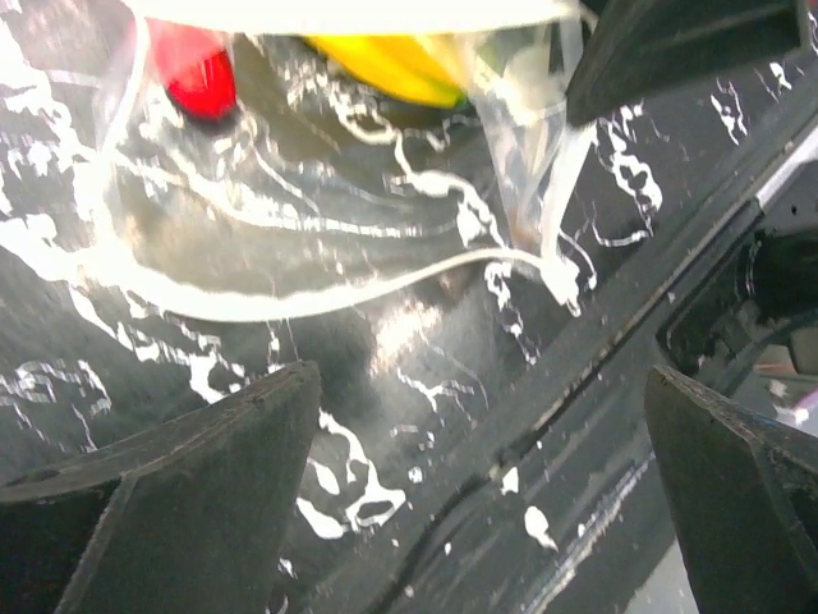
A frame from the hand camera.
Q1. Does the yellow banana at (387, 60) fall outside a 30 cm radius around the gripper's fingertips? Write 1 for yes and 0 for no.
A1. 0

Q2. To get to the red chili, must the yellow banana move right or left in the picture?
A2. left

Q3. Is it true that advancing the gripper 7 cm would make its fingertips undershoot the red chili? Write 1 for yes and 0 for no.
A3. 1

